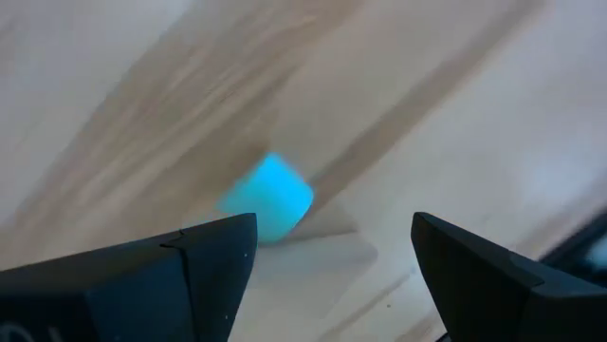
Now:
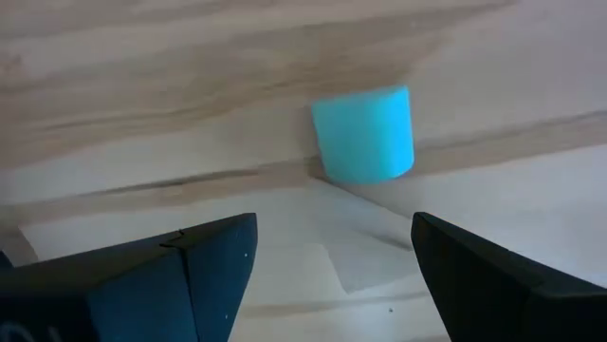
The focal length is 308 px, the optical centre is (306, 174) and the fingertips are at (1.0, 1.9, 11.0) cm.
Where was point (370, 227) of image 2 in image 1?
[312, 259]
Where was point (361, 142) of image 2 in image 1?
[261, 209]
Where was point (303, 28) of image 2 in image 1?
[187, 153]
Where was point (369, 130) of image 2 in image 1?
[260, 199]
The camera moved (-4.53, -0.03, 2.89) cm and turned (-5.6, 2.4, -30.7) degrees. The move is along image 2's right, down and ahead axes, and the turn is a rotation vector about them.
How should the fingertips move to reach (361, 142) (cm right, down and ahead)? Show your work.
Same point in image 1: (261, 209)
Lens distortion: small
Without the rotation = (261, 209) rotated by (5.6, -2.4, 30.7) degrees = (245, 149)
Disparity in x = 245 - 361 = -116 px
Pixels from centre = 245 - 306 = -61 px
Depth = (focal length × move right - pixels from centre × move ahead) / disparity = (308 × (-4.53) - (-61) × 2.89) / (-116) = (-1395.24 - (-176.29)) / (-116) = -1218.95 / (-116) = 10.5 cm
Right of the camera = (x - centre x) × depth / focal length = (361 - 306) × 10.5 / 308 = 1.9 cm
Down from the camera = (y - centre y) × depth / focal length = (142 - 174) × 10.5 / 308 = -1.1 cm
Offset = (right, down, depth) - fingertips = (1.9, -1.1, 10.5) - (1.0, 1.9, 11.0) = (0.9, -3.0, -0.5) cm
Would the fingertips close on that exact spot? no
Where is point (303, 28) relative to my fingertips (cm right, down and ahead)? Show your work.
Same point in image 1: (187, 153)
Lens distortion: small
Without the rotation = (187, 153) rotated by (5.6, -2.4, 30.7) degrees = (206, 59)
Disparity in x = 206 - 303 = -97 px
Pixels from centre = 206 - 306 = -100 px
Depth = (focal length × move right - pixels from centre × move ahead) / disparity = (308 × (-4.53) - (-100) × 2.89) / (-97) = (-1395.24 - (-289)) / (-97) = -1106.24 / (-97) = 11.4 cm
Right of the camera = (x - centre x) × depth / focal length = (303 - 306) × 11.4 / 308 = -0.1 cm
Down from the camera = (y - centre y) × depth / focal length = (28 - 174) × 11.4 / 308 = -5.4 cm
Offset = (right, down, depth) - fingertips = (-0.1, -5.4, 11.4) - (1.0, 1.9, 11.0) = (-1.1, -7.3, 0.4) cm
Would the fingertips close on that exact spot? no
